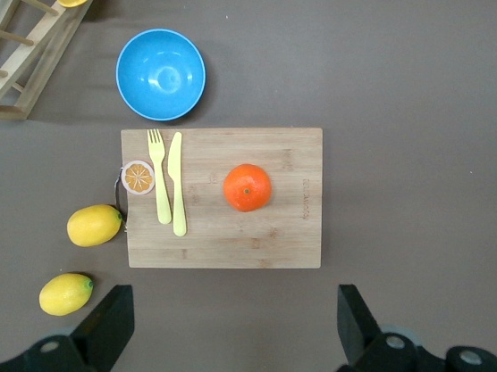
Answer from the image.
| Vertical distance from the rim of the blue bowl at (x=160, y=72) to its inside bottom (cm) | 4.2 |
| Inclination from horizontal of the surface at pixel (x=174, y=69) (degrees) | 9 |
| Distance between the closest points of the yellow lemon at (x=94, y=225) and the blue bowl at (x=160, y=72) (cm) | 15.9 |
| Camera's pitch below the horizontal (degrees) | 79 |
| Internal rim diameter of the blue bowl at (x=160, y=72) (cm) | 12.2 |
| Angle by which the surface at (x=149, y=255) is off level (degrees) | 2 |
